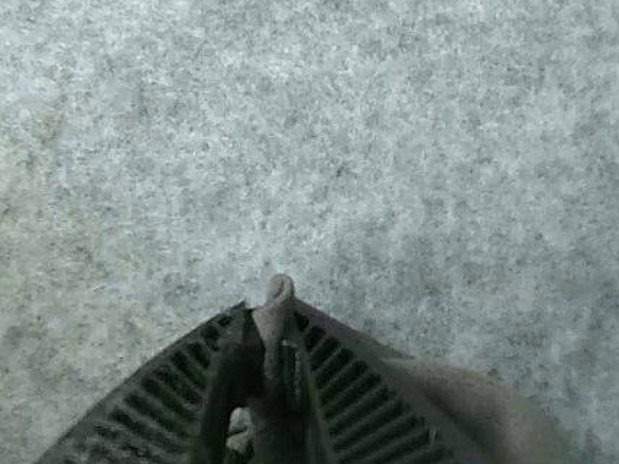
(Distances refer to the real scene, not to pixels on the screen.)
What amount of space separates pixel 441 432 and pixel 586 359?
1.93 inches

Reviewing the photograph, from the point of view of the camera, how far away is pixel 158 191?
0.487 feet

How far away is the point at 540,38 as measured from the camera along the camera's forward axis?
138mm

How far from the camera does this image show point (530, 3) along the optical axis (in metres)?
0.139

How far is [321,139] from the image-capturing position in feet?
0.471

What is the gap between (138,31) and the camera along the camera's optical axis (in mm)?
154

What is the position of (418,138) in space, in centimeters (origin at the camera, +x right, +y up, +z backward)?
(2.3, 2.0, -14.0)

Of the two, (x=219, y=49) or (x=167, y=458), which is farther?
(x=219, y=49)

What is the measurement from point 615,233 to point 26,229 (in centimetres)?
12.8

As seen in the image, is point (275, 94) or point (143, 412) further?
point (275, 94)

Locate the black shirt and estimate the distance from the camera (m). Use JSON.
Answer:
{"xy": [469, 406], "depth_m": 0.121}

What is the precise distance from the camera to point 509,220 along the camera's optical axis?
13.5 cm

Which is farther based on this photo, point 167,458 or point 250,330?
point 250,330

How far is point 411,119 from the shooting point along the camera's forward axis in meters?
0.141

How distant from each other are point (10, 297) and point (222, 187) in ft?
0.181

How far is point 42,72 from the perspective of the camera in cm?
15.7

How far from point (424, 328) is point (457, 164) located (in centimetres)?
3.5

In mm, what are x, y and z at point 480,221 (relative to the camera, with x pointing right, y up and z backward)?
(35, 2, -136)
